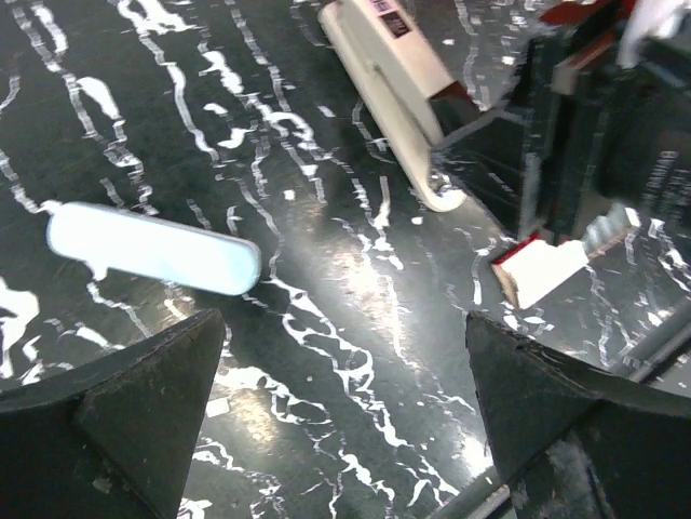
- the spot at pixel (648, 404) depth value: 67 mm.
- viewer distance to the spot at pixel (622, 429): 65 mm.
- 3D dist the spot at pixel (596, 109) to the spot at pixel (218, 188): 203 mm.
